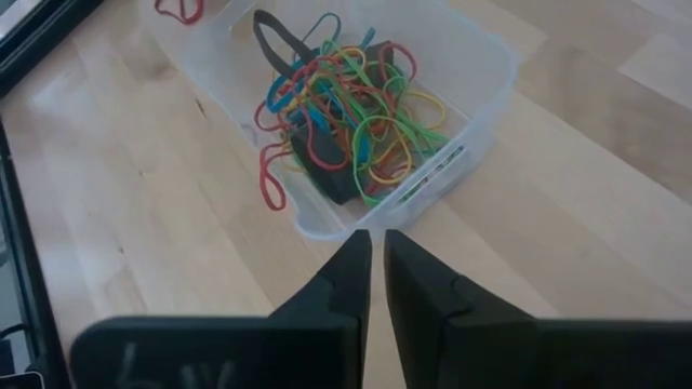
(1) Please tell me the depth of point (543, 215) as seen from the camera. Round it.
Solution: About 22 cm
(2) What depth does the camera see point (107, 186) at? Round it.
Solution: About 36 cm
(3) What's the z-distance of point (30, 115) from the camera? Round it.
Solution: About 45 cm
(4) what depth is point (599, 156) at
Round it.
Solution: About 22 cm
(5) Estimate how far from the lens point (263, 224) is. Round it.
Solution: About 28 cm
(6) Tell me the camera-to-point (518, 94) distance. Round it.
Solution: About 25 cm
